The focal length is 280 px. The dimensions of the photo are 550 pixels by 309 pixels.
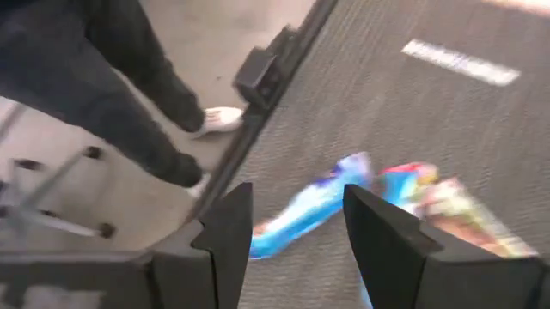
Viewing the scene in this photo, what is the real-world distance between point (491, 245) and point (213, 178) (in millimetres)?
248

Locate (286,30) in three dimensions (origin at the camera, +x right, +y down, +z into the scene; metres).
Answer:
(0.013, -0.129, 0.293)

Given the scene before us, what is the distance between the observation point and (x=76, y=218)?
47.43 inches

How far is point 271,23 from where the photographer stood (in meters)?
1.37

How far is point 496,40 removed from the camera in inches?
10.95

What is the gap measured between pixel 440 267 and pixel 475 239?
203mm

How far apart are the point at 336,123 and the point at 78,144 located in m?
1.42

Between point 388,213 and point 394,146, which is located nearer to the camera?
point 388,213

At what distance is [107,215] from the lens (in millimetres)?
1172

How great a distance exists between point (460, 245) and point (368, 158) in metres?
0.21

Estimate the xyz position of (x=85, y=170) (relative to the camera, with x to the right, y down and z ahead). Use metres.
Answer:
(-0.868, 0.081, 1.269)

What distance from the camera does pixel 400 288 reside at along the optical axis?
7.0 cm

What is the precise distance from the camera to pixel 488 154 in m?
0.25

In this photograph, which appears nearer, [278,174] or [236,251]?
[236,251]

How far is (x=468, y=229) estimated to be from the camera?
215 mm

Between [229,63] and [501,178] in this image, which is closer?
[501,178]

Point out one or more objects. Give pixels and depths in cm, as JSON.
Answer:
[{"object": "blue bar", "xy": [300, 210], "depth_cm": 24.0}]

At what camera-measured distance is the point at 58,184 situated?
50.30 inches
